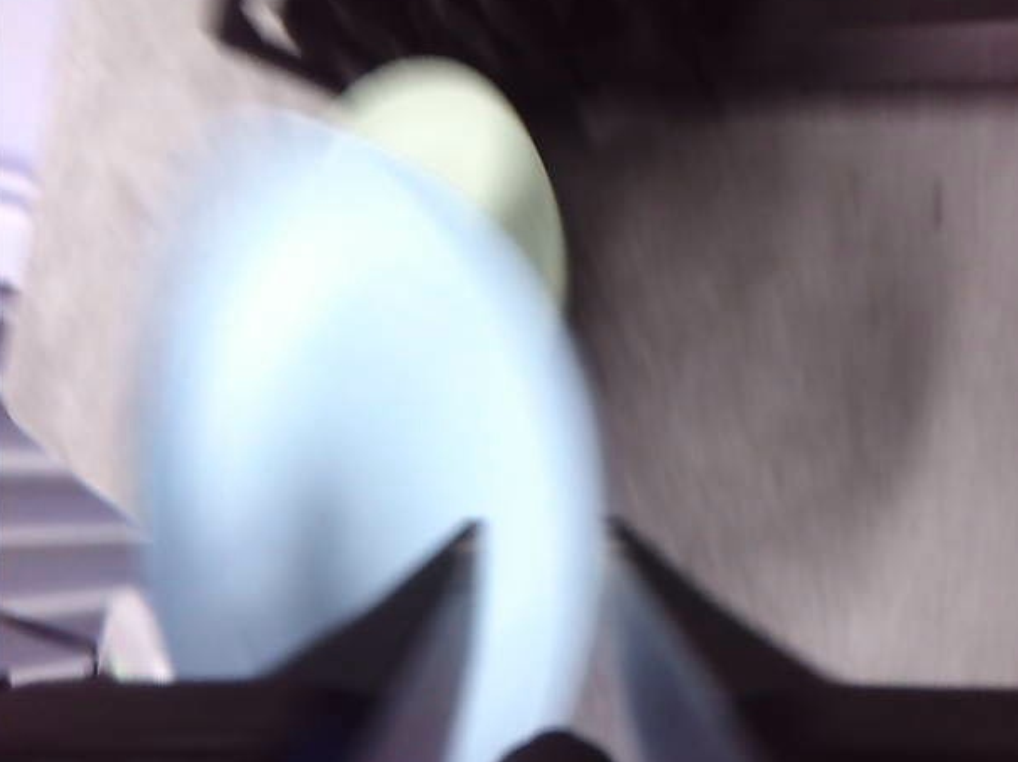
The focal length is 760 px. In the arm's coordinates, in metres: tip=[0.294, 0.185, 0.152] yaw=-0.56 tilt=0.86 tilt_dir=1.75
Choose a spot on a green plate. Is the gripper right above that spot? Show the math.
Green plate: at (448, 140)
Going straight down, the gripper lands at: (817, 552)
Error right in the picture ≈ -0.123 m
Error up in the picture ≈ 0.168 m
Picture right, in the arm's axes = (cos(yaw), sin(yaw)) = (cos(-0.56), sin(-0.56)) = (0.847, -0.531)
Picture up, in the arm's axes = (-sin(yaw), cos(yaw)) = (0.531, 0.847)
Move = error right · picture right + error up · picture up = -0.123 · (0.847, -0.531) + 0.168 · (0.531, 0.847) = (-0.015, 0.208) m
Goal = tip + move = (0.294, 0.185) + (-0.015, 0.208) = (0.279, 0.393) m
Length of the move = √((-0.015)² + 0.208²) = 0.209 m
Lined up (within 0.02 m)? 0.209 ≥ 0.02, so no
